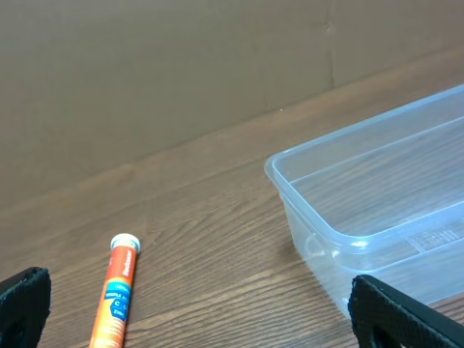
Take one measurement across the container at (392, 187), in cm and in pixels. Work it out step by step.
Real span ≈ 15.6 cm
Edges: (383, 114), (450, 295)
Span in the image = √((450 − 383)² + (295 − 114)²) = 193 px
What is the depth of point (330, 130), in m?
0.500
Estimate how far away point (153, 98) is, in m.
0.577
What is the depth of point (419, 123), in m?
0.297
